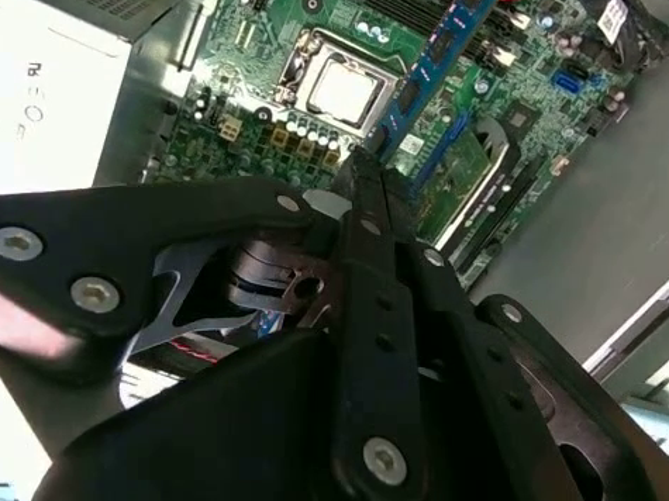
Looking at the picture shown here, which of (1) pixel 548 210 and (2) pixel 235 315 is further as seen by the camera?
(1) pixel 548 210

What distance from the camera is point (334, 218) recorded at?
0.133 m

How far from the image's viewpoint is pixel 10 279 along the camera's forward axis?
0.069 meters

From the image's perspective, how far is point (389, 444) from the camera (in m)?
0.067

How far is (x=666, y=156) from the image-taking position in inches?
11.58

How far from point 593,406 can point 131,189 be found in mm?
91

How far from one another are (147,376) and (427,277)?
0.185m

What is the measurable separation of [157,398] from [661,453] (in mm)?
84

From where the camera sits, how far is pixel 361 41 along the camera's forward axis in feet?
1.061

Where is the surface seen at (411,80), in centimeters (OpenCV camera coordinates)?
(2.4, -5.2, 17.1)

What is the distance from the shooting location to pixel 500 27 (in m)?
0.306

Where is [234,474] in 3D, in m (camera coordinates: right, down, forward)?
(-0.011, 0.025, 0.062)

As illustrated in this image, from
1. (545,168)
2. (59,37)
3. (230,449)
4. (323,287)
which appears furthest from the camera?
(545,168)

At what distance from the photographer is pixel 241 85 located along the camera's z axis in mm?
338

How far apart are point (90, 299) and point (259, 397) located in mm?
25

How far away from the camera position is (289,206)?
119mm

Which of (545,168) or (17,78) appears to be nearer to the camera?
(17,78)

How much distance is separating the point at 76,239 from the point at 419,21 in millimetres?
282

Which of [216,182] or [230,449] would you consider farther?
[216,182]

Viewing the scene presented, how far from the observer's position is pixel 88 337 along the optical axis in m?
0.068

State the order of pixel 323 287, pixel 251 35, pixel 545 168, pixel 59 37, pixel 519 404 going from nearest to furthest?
pixel 519 404 → pixel 323 287 → pixel 59 37 → pixel 251 35 → pixel 545 168

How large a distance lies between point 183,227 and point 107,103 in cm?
13.0

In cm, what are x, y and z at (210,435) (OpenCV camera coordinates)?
(-1.4, 2.1, 6.5)
